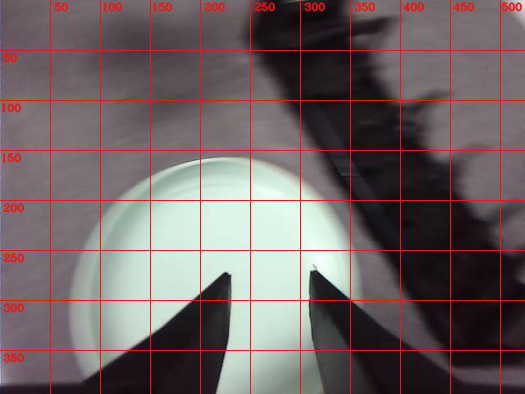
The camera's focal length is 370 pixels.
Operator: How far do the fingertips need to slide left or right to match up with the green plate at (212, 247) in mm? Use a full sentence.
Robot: Measured sideways from the fingers, the position of the green plate at (212, 247) is 48 mm left.
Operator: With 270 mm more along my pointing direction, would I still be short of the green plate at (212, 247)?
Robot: Nope
